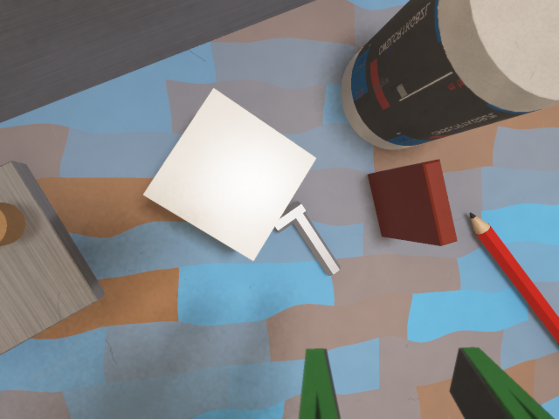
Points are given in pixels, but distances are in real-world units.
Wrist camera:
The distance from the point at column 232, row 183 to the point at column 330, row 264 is 0.082 meters.
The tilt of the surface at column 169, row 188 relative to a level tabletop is 0 deg.
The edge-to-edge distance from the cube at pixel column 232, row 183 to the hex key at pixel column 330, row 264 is 0.005 meters.
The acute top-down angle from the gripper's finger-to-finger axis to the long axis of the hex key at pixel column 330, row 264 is 56 deg.
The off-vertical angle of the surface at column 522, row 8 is 33 deg.
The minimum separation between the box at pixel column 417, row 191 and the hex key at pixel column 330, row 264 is 0.031 meters.
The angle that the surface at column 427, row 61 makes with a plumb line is 0 deg.
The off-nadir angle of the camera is 12 deg.
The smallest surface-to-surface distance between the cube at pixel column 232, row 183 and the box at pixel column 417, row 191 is 0.047 meters.
